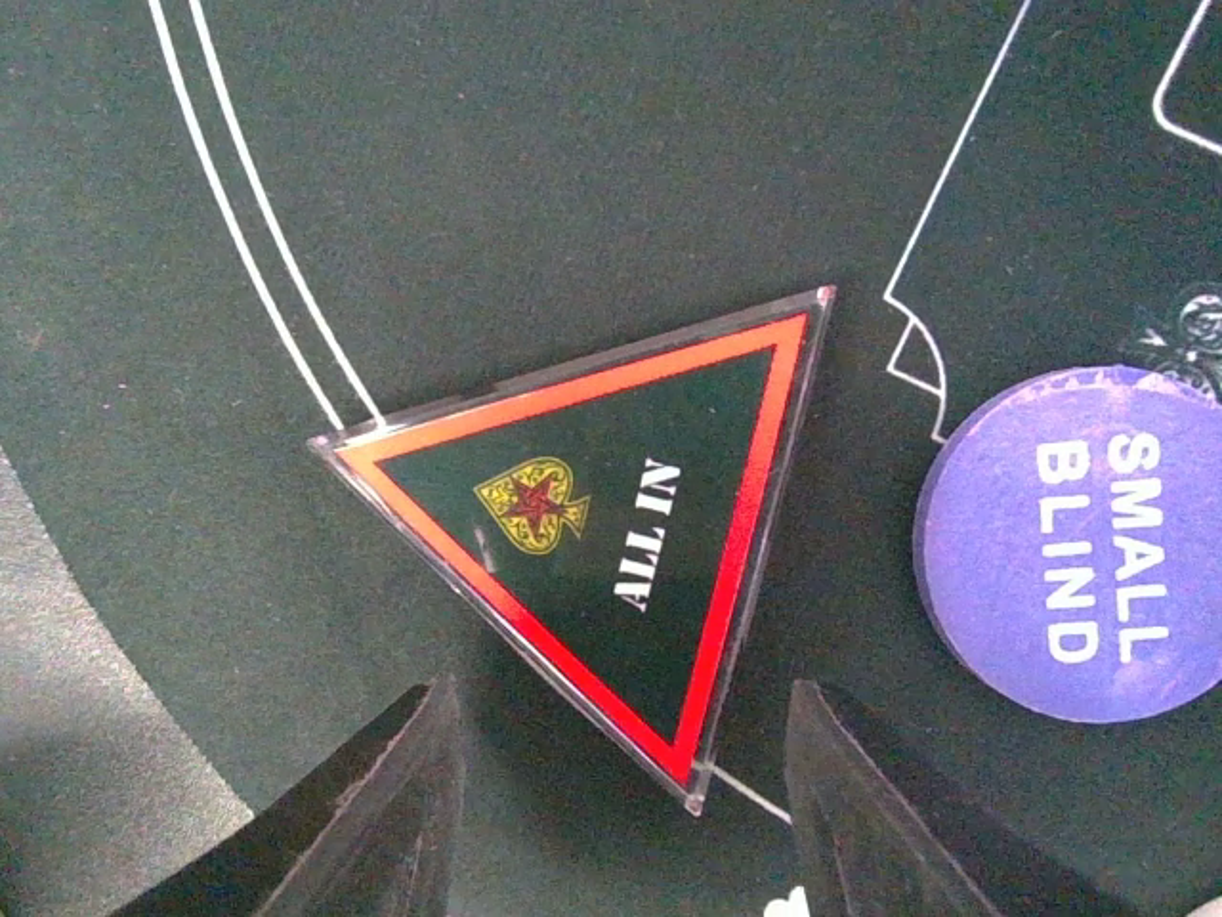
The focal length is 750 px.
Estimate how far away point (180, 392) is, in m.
0.10
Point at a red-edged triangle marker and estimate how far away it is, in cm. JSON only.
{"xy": [604, 524], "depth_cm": 10.1}
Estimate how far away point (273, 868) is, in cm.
5.3
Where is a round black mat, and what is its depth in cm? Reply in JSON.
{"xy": [573, 174], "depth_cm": 10.1}
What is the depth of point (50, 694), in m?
0.11
